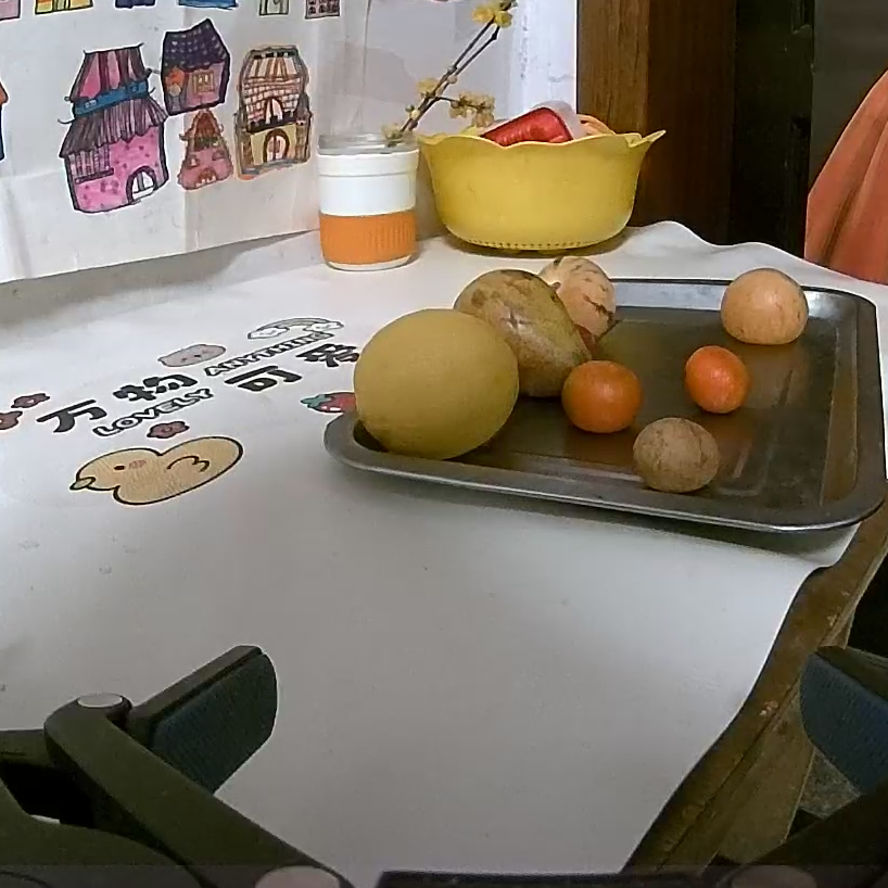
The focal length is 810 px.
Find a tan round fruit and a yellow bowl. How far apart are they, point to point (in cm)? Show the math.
Tan round fruit: at (760, 305), depth ≈ 41.7 cm
Yellow bowl: at (549, 198), depth ≈ 61.7 cm
Difference in the image plane ≈ 16.5 cm
Depth difference = 61.7 − 41.7 = 20.0 cm
Total distance = √(difference in the image plane² + depth difference²) = √(16.5² + 20.0²) = 25.9 cm
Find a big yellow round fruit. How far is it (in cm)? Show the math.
Location: (434, 383)
Edges: (354, 384), (518, 384)
Span in the image = 518 − 354 = 164 px
Physical span ≈ 6.1 cm
Depth = focal length × physical span ÷ span in the image = 810 × 6.1 ÷ 164 = 30.1 cm
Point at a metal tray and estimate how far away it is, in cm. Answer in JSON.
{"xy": [802, 452], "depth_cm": 30.5}
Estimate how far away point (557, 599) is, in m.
0.225
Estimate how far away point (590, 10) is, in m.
0.717
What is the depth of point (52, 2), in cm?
39.2
